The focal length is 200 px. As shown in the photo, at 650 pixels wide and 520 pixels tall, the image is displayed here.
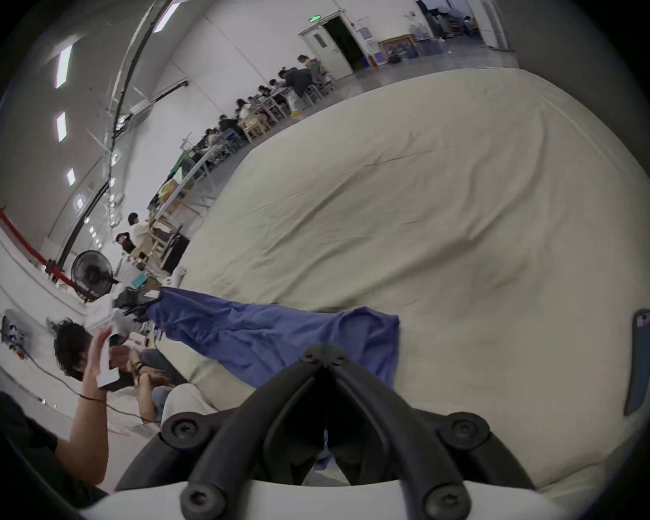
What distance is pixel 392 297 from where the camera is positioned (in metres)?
0.272

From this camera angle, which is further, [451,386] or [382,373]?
[382,373]

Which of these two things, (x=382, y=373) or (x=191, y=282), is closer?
(x=382, y=373)

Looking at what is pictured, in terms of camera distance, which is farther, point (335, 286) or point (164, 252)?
point (164, 252)

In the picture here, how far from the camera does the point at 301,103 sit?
3815 millimetres

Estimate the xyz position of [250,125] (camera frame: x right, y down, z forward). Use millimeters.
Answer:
(-1945, -3541, 4367)

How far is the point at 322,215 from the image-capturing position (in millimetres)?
449

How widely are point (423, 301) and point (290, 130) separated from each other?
4.299 ft

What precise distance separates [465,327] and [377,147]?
491mm

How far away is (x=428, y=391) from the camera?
18.4 cm

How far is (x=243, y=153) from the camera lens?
462.4 cm

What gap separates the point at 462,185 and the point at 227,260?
2.107 ft

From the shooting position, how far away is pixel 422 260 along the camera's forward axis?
10.76 inches

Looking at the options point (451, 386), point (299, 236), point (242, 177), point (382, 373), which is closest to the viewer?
point (451, 386)

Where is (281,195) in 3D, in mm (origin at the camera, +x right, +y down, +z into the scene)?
(-141, -209, 625)

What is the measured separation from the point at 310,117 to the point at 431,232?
1.211 metres

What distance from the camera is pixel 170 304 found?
316 millimetres

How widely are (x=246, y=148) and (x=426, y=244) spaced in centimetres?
587.6

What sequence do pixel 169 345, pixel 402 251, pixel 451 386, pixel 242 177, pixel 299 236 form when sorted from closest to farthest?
pixel 451 386, pixel 402 251, pixel 299 236, pixel 169 345, pixel 242 177

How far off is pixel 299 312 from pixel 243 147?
654.9cm

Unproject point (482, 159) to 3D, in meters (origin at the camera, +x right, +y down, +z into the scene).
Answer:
(0.317, -0.204, 0.295)

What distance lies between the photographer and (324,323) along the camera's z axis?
0.894 feet

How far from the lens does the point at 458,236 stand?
0.259m
